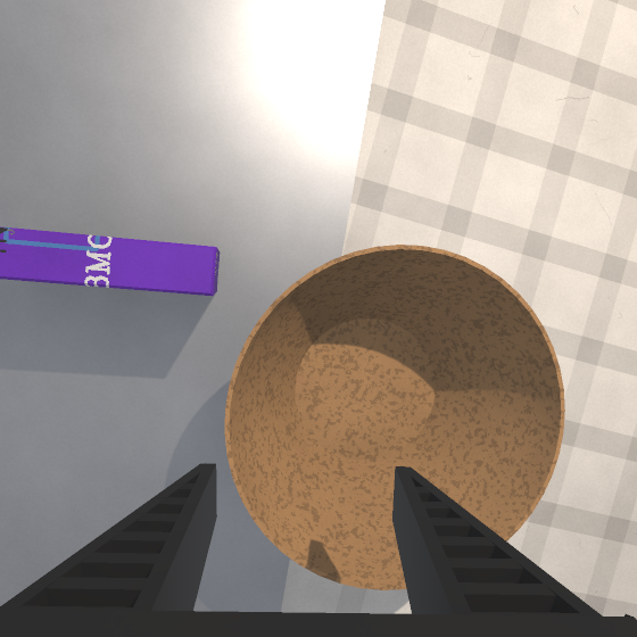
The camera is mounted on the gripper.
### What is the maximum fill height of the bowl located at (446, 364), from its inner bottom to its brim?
around 4.7 centimeters

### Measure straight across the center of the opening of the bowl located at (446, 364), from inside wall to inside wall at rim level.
around 10.2 centimeters

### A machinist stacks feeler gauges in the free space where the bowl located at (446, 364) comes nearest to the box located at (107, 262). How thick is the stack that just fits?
around 1.7 centimeters

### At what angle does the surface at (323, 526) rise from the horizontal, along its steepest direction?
around 64°

